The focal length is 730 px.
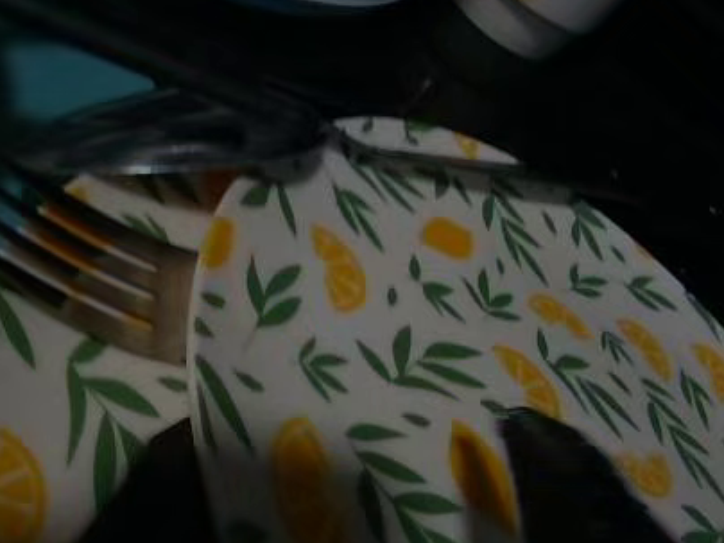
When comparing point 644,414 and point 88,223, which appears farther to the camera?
point 644,414

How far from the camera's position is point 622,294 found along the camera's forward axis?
0.700ft

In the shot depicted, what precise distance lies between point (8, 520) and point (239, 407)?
0.03 metres

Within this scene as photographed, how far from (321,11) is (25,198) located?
0.17m

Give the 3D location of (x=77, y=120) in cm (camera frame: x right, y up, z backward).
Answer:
(-4.5, 2.4, -11.3)

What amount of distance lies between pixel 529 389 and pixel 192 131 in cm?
9.3

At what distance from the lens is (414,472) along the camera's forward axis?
0.407ft

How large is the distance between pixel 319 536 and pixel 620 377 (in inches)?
4.68

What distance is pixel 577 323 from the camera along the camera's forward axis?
0.20 metres

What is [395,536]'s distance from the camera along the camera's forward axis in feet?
0.36

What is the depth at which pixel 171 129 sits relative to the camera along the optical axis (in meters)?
0.12

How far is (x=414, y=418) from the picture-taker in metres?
0.13

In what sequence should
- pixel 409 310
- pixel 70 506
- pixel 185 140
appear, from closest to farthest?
pixel 70 506 < pixel 185 140 < pixel 409 310

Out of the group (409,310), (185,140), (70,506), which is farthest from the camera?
(409,310)

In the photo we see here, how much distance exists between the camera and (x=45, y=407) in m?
0.09

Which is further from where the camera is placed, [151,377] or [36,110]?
[36,110]

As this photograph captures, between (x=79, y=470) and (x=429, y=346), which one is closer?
(x=79, y=470)

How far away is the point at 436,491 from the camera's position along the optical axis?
12.4 centimetres

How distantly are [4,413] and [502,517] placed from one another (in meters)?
0.09

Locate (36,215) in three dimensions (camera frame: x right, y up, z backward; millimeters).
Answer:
(-48, 8, -104)

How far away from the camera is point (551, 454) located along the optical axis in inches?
3.90

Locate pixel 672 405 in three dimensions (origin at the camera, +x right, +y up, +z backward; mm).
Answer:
(83, -36, -197)
